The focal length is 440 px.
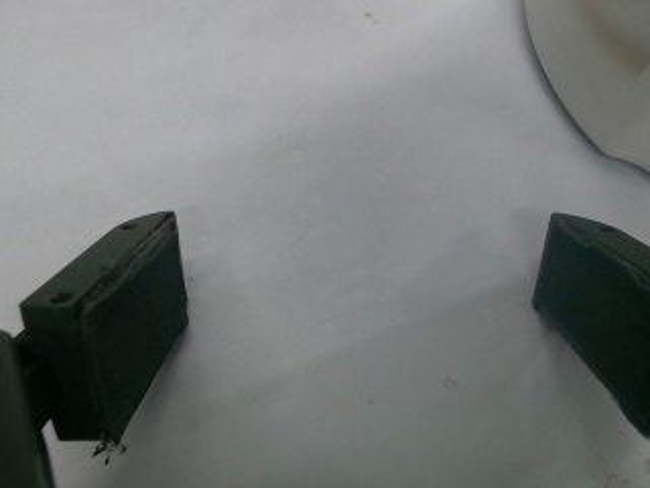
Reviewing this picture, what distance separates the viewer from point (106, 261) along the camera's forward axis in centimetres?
7.4

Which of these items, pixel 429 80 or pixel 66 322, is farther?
pixel 429 80

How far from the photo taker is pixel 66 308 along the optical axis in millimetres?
61

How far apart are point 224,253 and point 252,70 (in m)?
0.06

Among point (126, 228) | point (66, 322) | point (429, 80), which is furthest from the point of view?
point (429, 80)

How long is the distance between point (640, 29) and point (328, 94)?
0.08 m

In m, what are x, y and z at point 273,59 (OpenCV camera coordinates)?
(-0.016, -0.056, 0.134)

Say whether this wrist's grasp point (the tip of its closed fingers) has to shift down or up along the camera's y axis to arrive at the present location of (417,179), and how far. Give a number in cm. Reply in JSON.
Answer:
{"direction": "up", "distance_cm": 2.4}

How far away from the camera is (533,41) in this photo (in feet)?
0.44

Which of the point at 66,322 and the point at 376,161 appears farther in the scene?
the point at 376,161

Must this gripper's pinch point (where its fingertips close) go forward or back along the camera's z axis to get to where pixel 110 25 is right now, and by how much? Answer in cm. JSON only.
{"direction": "forward", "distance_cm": 2.8}

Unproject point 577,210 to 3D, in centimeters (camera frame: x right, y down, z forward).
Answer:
(6.6, -0.9, 11.3)

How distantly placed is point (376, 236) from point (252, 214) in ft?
0.10

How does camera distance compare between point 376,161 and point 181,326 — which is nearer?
point 181,326

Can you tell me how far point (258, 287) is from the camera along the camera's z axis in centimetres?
10.5

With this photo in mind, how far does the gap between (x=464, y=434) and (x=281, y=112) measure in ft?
0.31

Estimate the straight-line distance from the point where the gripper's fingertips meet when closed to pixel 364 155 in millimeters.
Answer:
32

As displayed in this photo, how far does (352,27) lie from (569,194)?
83mm

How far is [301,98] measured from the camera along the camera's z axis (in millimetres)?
128

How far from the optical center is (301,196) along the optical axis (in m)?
0.12

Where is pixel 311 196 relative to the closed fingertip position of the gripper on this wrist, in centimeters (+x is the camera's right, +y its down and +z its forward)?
(-1.5, -2.0, 0.2)

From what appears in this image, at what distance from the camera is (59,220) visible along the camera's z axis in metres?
0.11

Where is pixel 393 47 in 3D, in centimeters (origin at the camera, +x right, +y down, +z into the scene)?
(2.1, -6.1, 13.6)

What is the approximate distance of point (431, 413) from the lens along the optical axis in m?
0.09

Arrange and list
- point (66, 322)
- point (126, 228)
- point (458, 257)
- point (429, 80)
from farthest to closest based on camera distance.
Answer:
1. point (429, 80)
2. point (458, 257)
3. point (126, 228)
4. point (66, 322)

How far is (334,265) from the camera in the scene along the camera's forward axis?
107 mm

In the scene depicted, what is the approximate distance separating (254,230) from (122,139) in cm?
4.8
